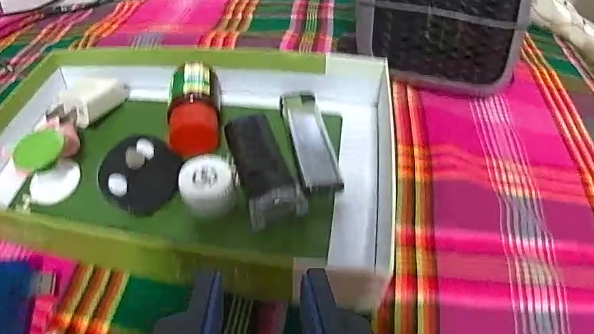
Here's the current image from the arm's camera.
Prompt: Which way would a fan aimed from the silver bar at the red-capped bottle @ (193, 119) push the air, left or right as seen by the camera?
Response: left

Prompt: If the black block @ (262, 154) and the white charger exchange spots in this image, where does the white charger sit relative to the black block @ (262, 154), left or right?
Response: right

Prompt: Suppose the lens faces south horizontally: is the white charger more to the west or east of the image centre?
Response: east

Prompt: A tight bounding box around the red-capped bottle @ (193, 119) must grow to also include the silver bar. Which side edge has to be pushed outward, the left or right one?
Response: right

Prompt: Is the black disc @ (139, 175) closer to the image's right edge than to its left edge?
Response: no

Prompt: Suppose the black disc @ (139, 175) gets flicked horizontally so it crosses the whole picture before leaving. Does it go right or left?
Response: right

